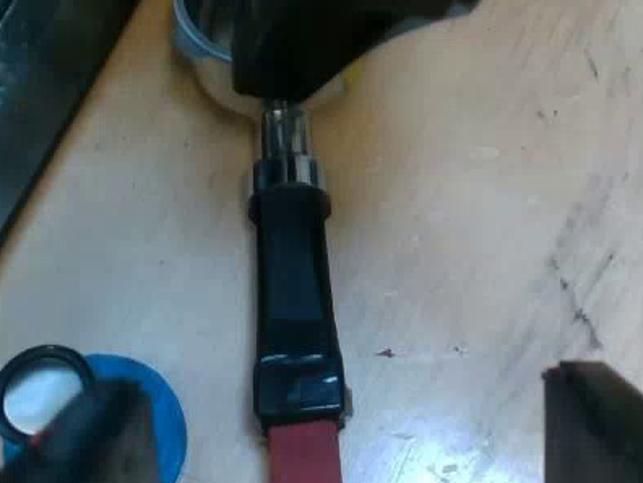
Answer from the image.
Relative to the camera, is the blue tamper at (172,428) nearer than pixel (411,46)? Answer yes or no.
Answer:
yes
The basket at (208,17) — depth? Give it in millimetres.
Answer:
319 millimetres
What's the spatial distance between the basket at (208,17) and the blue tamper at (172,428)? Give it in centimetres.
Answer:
13.2 centimetres
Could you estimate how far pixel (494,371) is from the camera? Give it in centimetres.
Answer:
29.9 centimetres
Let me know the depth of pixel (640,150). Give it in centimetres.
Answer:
32.7 centimetres
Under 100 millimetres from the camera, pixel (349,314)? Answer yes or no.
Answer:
no
